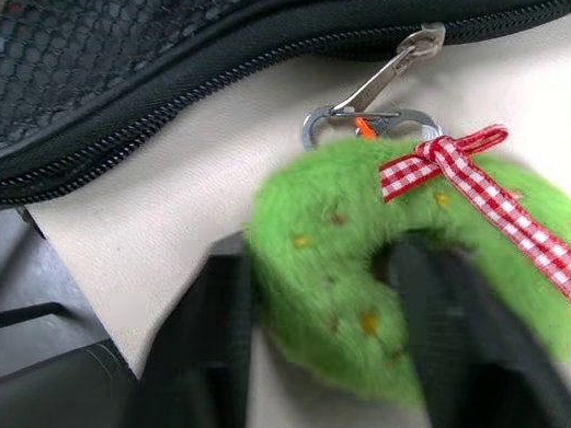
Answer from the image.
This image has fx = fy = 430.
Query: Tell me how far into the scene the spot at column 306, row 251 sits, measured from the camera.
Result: The spot at column 306, row 251 sits about 9.4 centimeters away.
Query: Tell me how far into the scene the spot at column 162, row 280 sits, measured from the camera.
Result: The spot at column 162, row 280 sits about 11.0 centimeters away.
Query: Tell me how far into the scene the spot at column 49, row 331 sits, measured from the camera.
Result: The spot at column 49, row 331 sits about 84.5 centimeters away.
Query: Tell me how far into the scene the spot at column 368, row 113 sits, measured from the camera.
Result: The spot at column 368, row 113 sits about 11.3 centimeters away.
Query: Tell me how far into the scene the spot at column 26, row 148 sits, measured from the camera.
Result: The spot at column 26, row 148 sits about 9.7 centimeters away.
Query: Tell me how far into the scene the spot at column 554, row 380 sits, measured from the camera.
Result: The spot at column 554, row 380 sits about 6.4 centimeters away.
